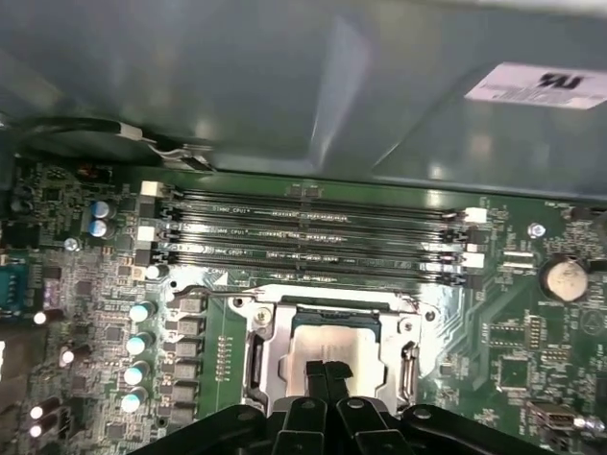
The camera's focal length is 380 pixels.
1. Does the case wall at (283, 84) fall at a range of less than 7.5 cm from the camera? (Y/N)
N
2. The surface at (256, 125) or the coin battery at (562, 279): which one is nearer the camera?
surface at (256, 125)
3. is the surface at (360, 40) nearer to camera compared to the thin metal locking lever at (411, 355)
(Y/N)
Y
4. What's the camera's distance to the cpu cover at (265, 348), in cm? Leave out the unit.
17.7
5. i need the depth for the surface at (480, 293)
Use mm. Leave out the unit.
189
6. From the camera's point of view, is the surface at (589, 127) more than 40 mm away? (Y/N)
Y
